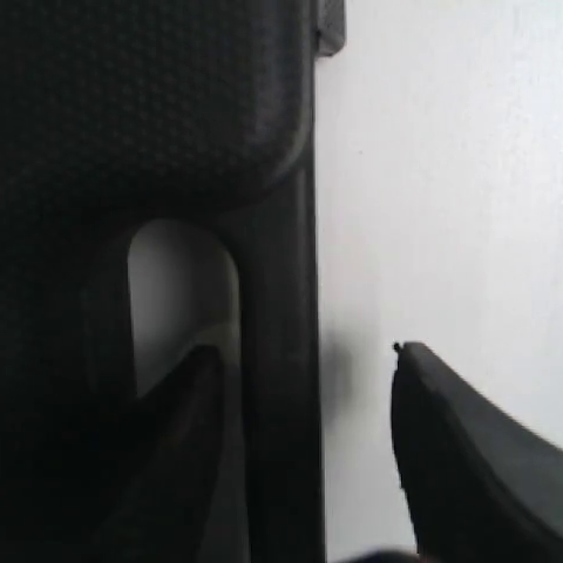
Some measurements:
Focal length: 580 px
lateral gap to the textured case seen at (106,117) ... 3 cm left
